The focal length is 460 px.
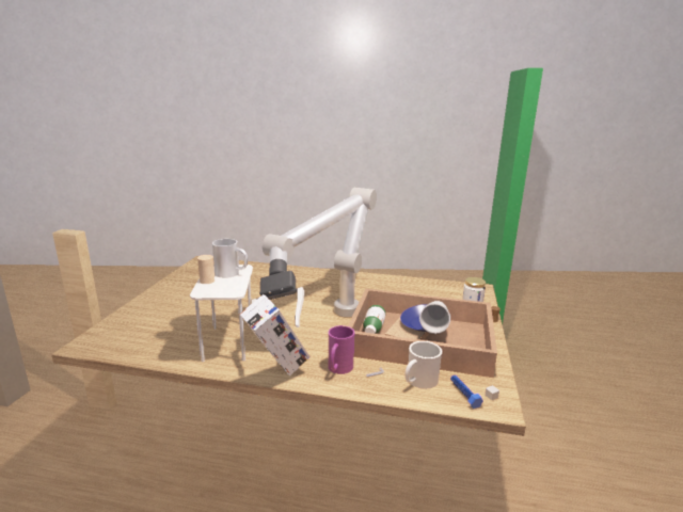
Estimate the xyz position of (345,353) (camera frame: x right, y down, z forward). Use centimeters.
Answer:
(1.0, 25.1, 118.2)

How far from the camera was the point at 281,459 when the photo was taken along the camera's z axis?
1.899 meters

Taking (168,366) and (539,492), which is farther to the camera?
(539,492)

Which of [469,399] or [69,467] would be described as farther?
[69,467]

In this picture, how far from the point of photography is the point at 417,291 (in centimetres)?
169.3

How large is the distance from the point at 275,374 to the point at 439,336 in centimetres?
50.8

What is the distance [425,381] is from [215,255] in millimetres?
649

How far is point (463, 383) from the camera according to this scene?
113.5 centimetres

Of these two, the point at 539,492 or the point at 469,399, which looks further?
the point at 539,492

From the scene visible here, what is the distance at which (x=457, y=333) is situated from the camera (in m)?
1.407

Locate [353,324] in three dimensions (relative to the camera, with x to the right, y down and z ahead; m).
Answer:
(0.035, 0.196, 1.304)

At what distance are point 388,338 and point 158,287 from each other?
0.926 m

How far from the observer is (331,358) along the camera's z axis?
1149 millimetres

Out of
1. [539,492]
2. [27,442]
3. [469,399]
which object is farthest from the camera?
[27,442]

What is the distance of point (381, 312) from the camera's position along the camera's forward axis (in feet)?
4.663

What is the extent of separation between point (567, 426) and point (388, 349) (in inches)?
53.87

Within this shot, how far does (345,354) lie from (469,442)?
114.0 centimetres

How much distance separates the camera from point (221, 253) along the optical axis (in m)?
1.249

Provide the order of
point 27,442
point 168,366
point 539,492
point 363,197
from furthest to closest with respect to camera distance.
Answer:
1. point 27,442
2. point 539,492
3. point 363,197
4. point 168,366

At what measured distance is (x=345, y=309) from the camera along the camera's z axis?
58.38 inches

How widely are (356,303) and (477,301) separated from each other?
15.20 inches

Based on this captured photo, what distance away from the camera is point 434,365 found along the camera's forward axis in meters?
1.132

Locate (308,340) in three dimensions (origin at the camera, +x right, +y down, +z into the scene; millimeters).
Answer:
(-96, 251, 1356)
